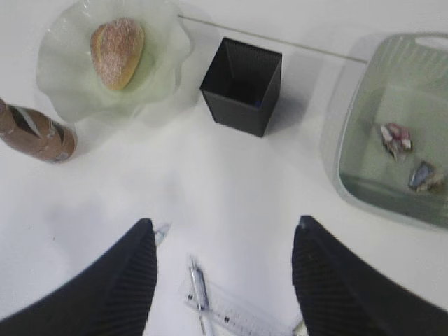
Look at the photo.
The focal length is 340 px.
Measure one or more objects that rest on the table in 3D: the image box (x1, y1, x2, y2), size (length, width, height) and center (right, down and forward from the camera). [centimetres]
1. black square container: [200, 38, 282, 136], [7.8, 7.6, 10.5], [2.7, -9.2, 42.7] cm

